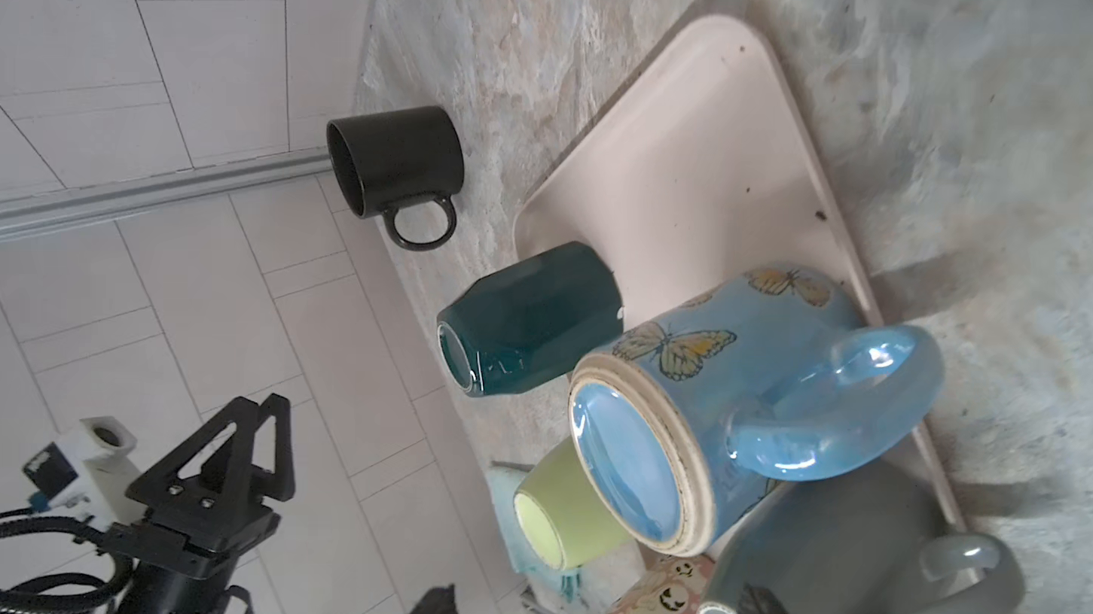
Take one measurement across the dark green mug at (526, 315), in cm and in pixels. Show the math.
Actual size ≈ 7.6 cm
Edge pixels: (506, 268), (553, 379)
Apparent size = √((553 − 506)² + (379 − 268)²) = 121 px
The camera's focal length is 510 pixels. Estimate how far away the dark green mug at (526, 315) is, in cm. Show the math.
Depth = focal length × actual size ÷ apparent size = 510 × 7.6 ÷ 121 = 32.0 cm
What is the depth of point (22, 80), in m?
0.477
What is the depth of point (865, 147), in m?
0.204
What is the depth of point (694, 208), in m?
0.279
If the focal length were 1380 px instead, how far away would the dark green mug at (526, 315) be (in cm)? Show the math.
Depth = focal length × actual size ÷ apparent size = 1380 × 7.6 ÷ 121 = 86.7 cm
